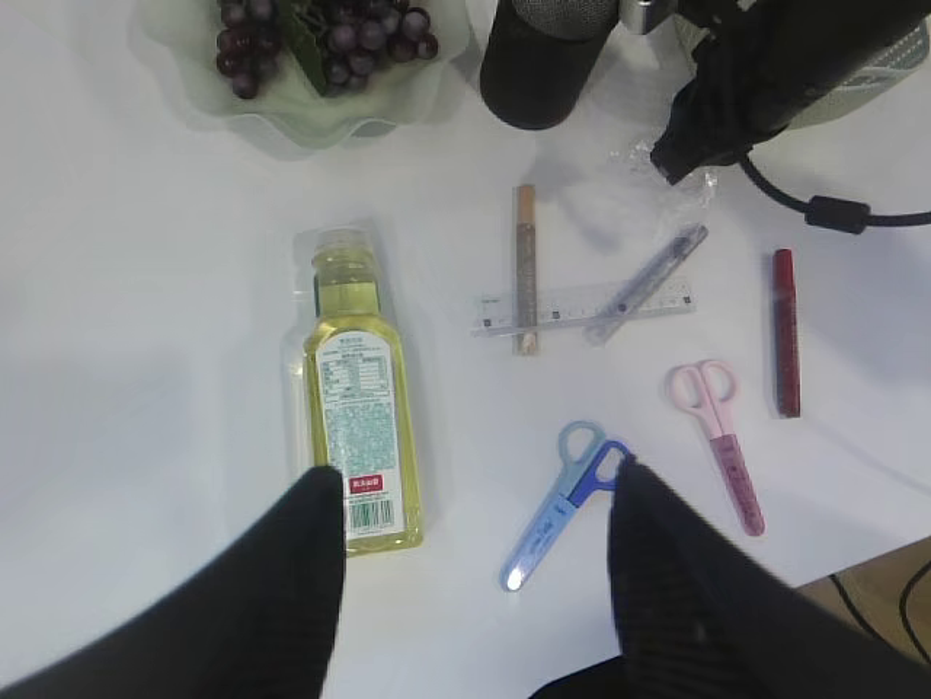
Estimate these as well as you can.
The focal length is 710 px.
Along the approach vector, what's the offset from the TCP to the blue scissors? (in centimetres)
30.6

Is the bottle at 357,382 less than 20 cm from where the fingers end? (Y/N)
N

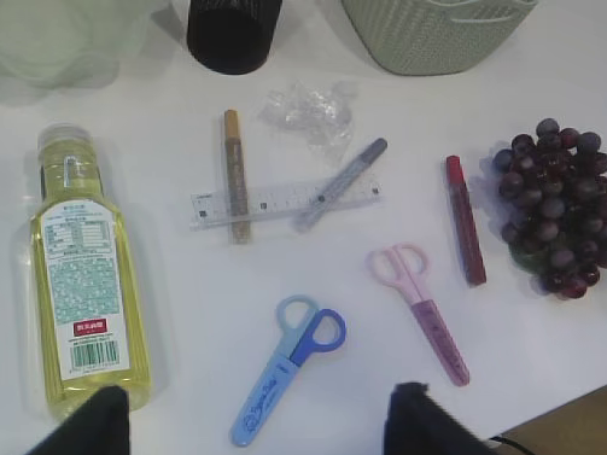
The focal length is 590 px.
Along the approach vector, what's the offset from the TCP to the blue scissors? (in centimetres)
27.5

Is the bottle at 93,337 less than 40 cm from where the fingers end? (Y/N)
Y

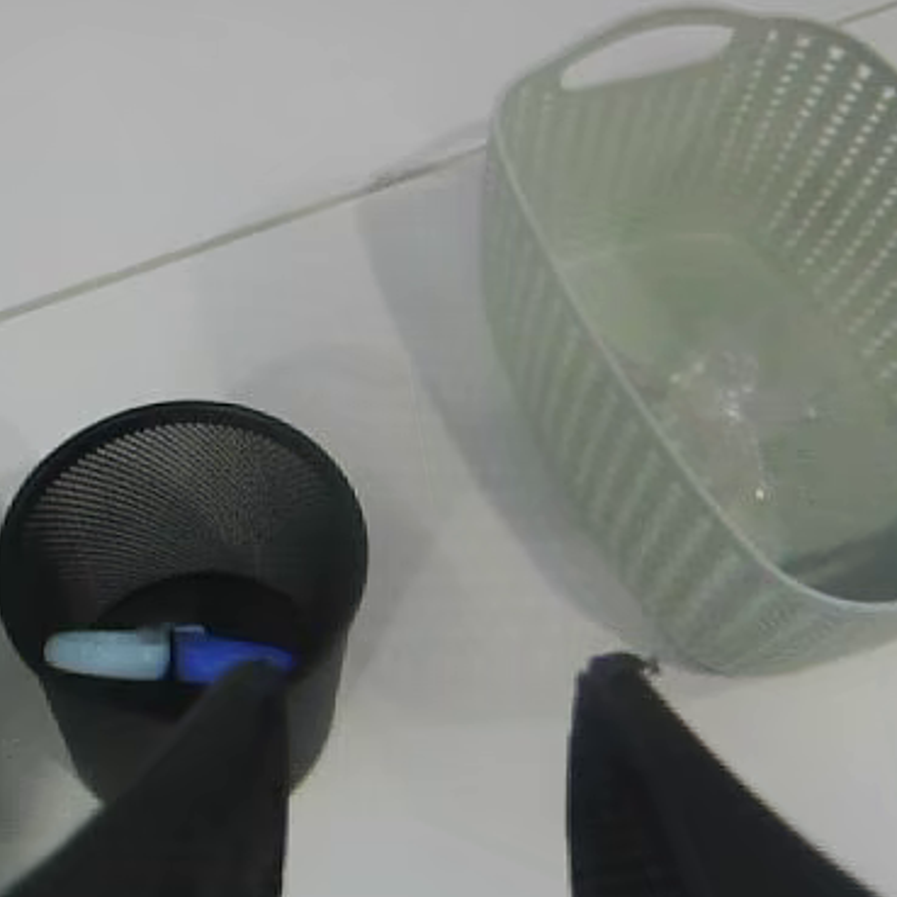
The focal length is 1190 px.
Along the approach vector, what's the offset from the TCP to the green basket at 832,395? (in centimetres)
31.6

